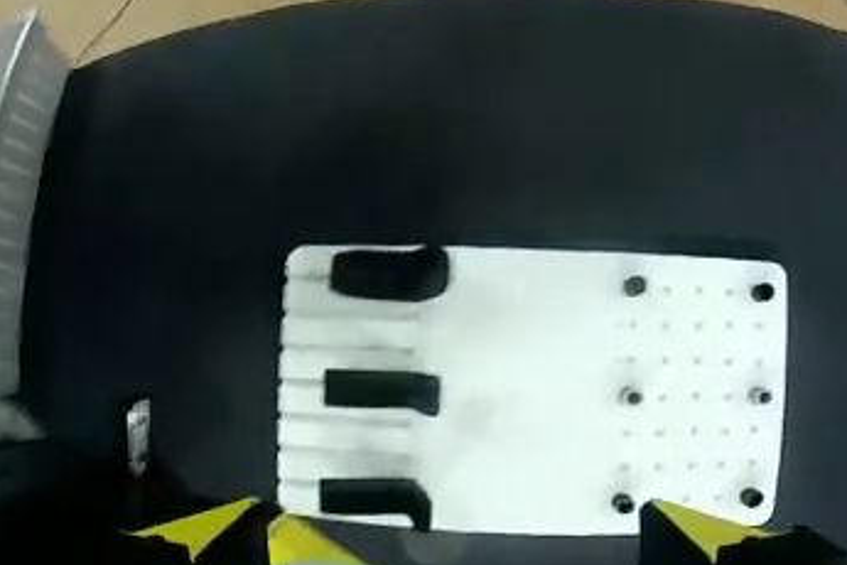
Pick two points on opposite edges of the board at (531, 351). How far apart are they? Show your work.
Real span ≈ 15.9 cm
Opposite edges: (526, 534), (535, 249)
Span in pixels = √((535 − 526)² + (534 − 249)²) = 285 px
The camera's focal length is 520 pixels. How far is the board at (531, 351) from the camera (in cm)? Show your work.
Distance from the camera = focal length × real span / span in pixels = 520 × 15.9 / 285 = 29.0 cm
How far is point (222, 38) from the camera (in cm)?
32.0
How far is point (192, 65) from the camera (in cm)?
31.9
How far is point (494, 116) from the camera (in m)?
0.297
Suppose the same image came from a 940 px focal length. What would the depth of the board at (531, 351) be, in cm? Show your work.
Distance from the camera = focal length × real span / span in pixels = 940 × 15.9 / 285 = 52.4 cm
